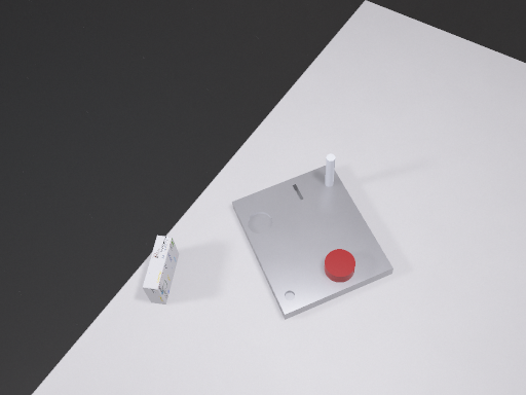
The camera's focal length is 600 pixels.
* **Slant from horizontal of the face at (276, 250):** 0°
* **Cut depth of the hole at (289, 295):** 6 millimetres
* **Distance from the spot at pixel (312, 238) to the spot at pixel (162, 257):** 202 millimetres
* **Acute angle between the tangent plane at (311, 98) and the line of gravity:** 90°
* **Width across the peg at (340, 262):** 40 millimetres
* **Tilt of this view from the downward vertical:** 32°
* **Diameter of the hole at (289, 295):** 14 millimetres
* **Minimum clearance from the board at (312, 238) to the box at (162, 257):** 95 millimetres
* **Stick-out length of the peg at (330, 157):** 64 millimetres
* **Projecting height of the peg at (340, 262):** 18 millimetres
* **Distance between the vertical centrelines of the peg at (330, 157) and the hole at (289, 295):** 180 millimetres
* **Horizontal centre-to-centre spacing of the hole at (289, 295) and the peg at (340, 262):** 75 millimetres
